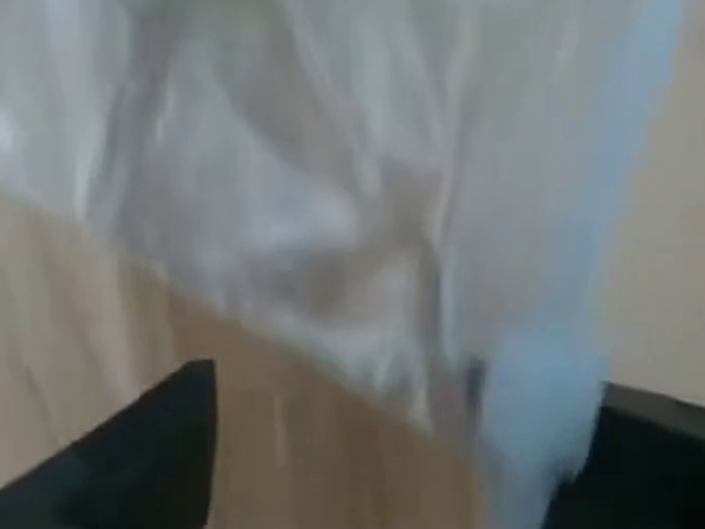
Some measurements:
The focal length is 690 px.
Question: Report the depth value at the surface at column 204, row 73. Measure in cm. Number only.
Answer: 11.8

Question: Report the depth value at the surface at column 526, row 286. Measure in cm. Number only.
Answer: 11.8

Question: Report the depth value at the surface at column 168, row 163. Measure in cm. Number only.
Answer: 11.7

Question: Report the depth value at the surface at column 570, row 428. Measure in cm. Number only.
Answer: 8.2

Question: Report the depth value at the surface at column 58, row 274. Measure in cm. Number only.
Answer: 12.0

Question: Report the depth value at the surface at column 140, row 235. Measure in cm. Number only.
Answer: 11.6

Question: How far is the surface at column 102, row 367 from where the picture was taken (cm)? Number only.
Answer: 12.0

Question: Not the pixel distance, the real one: how far is the surface at column 102, row 367 from the surface at column 526, row 286 (cm)? Number only.
Answer: 7.5

